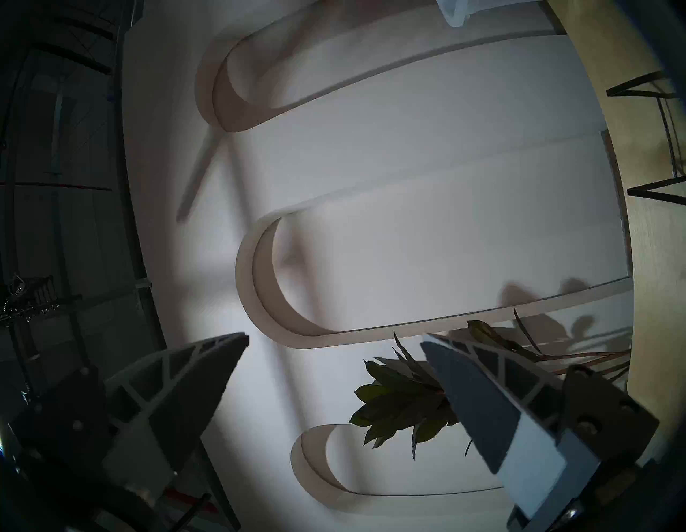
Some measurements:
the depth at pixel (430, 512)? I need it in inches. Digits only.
57.2
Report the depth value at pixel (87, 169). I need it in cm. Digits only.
211.7
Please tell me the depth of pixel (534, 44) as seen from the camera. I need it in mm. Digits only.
952
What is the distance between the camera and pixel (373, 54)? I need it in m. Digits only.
1.349
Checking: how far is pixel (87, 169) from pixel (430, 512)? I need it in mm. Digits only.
4148
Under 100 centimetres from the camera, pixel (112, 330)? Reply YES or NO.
NO
